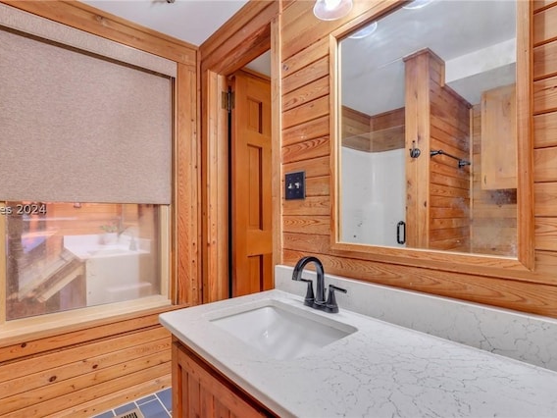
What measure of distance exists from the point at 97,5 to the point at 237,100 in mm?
974

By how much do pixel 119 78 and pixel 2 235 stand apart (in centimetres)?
110

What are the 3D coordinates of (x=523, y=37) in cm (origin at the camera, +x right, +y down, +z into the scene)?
(61, -43, 76)

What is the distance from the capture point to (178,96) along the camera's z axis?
213cm

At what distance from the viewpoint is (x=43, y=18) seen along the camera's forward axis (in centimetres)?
162

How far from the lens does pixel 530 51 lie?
75cm

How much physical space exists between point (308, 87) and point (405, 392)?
3.88ft

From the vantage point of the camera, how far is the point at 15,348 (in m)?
1.52

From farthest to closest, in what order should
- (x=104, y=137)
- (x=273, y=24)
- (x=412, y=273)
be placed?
(x=104, y=137)
(x=273, y=24)
(x=412, y=273)

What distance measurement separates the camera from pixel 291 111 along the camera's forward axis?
56.7 inches

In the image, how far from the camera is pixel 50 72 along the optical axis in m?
1.65

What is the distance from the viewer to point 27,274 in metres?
1.65

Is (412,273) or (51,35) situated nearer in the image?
(412,273)

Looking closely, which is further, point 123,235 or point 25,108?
point 123,235

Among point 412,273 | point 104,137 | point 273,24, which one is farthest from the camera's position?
point 104,137

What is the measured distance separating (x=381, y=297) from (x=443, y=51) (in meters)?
0.84

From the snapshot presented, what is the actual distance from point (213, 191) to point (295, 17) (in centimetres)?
121

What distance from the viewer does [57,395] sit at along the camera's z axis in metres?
1.63

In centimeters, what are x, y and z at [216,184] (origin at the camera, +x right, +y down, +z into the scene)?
(-45, -17, 218)

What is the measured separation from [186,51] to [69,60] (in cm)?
76

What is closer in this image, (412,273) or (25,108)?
(412,273)

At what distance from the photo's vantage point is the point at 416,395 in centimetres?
61

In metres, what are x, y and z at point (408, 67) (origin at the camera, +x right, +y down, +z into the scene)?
(0.47, -0.51, 1.09)
